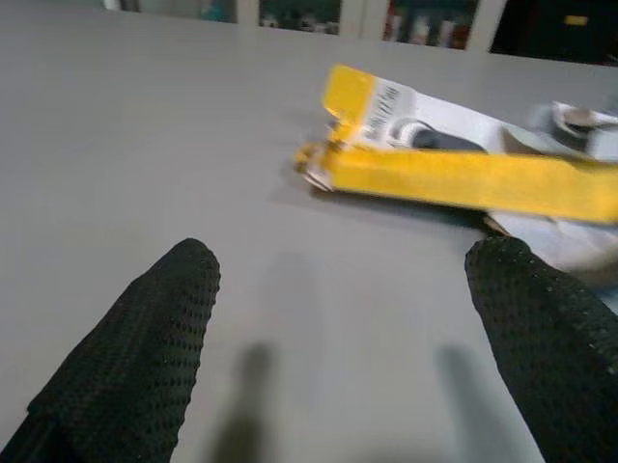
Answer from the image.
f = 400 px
Okay, the spot at pixel 466,44 versus the yellow package at 454,169: which one's closer to the camera? It may not be in the frame, in which case answer 'not visible'.
yellow package at 454,169
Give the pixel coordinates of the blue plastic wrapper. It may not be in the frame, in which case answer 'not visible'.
not visible
